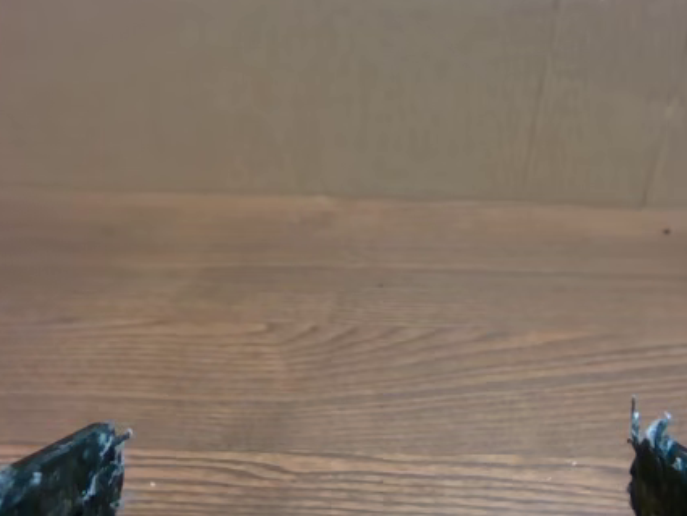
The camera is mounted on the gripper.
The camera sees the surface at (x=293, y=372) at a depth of 35.8 centimetres.
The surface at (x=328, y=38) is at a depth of 54.7 centimetres.
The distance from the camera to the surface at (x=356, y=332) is 39.6 centimetres.
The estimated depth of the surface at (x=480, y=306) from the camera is 42.2 centimetres.
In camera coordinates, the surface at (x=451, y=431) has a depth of 30.9 centimetres.
